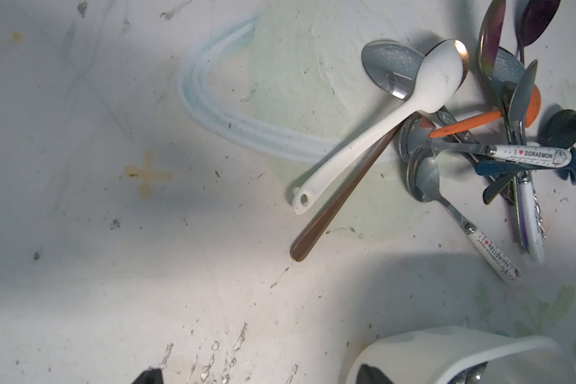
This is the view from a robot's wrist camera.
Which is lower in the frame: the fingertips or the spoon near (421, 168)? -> the fingertips
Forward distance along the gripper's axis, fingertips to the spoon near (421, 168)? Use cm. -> around 14.3 cm
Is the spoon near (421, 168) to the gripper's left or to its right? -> right
